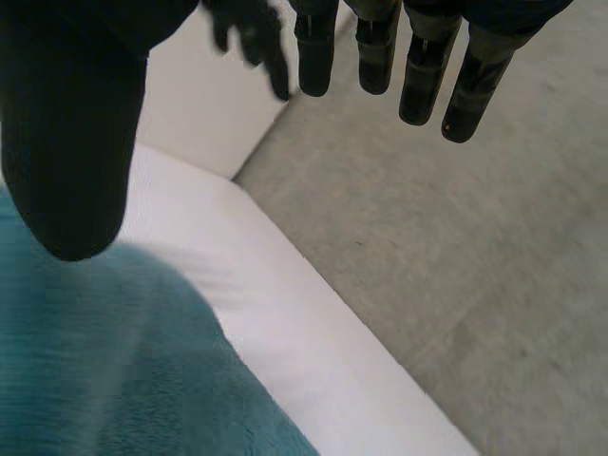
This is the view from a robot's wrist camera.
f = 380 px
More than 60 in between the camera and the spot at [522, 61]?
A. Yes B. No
B. No
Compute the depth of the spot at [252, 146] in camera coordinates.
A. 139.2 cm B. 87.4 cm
B. 87.4 cm
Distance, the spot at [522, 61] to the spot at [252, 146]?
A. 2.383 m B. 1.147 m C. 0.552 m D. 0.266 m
C. 0.552 m
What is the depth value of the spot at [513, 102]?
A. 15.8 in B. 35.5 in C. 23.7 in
C. 23.7 in
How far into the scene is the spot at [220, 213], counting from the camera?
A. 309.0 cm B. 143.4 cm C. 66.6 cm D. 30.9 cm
C. 66.6 cm
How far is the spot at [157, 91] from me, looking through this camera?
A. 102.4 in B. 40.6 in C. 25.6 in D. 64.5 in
C. 25.6 in
